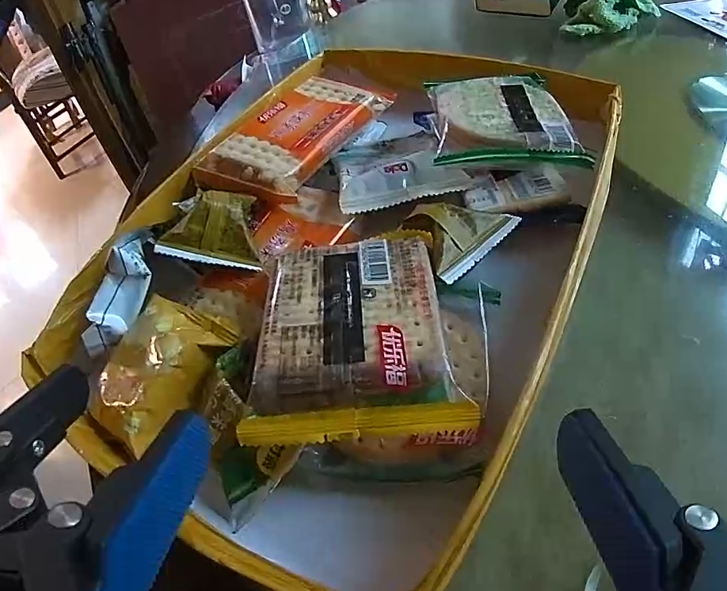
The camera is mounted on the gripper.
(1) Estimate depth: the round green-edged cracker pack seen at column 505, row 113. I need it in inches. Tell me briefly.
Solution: Depth: 9.9in.
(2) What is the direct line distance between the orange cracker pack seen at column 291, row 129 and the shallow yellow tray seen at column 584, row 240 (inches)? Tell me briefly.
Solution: That's roughly 6.9in.
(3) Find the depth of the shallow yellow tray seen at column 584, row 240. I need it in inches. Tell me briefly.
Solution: The shallow yellow tray seen at column 584, row 240 sits about 7.3in away.
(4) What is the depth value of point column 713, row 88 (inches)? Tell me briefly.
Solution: 12.5in.
